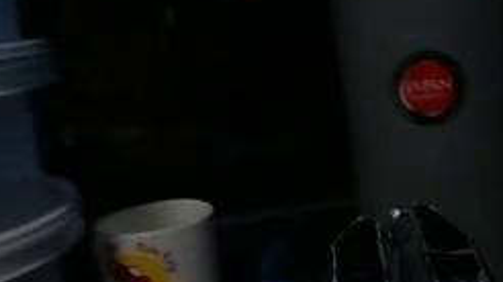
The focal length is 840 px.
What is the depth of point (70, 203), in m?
0.512
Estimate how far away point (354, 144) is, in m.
0.572
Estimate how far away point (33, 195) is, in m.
0.536
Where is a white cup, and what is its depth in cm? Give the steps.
Location: (156, 250)
Opposite edges: (105, 276), (215, 267)
Size in pixels = sqrt((215 - 105)**2 + (276 - 267)**2) = 110 px
Actual size ~ 7.4 cm
Depth = focal length * actual size / size in pixels = 840 * 7.4 / 110 = 56.5 cm
